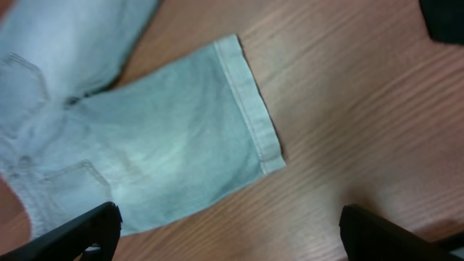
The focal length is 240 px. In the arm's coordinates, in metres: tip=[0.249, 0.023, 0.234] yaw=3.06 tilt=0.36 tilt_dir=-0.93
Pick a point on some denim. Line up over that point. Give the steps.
Denim: at (155, 145)
Going straight down, the gripper lands at: (273, 127)
Error right in the image ≈ -0.190 m
Error up in the image ≈ -0.039 m
Image right, in the arm's axes = (cos(yaw), sin(yaw)) = (cos(3.06), sin(3.06)) = (-0.997, 0.082)
Image up, in the arm's axes = (-sin(yaw), cos(yaw)) = (-0.082, -0.997)
Move = error right * image right + error up * image up = -0.190 * (-0.997, 0.082) + (-0.039) * (-0.082, -0.997) = (0.193, 0.023) m
Goal = tip + move = (0.249, 0.023) + (0.193, 0.023) = (0.442, 0.046) m
Distance to move = sqrt(0.193^2 + 0.023^2) = 0.194 m
Already lined up (within 0.02 m)? 0.194 >= 0.02, so no
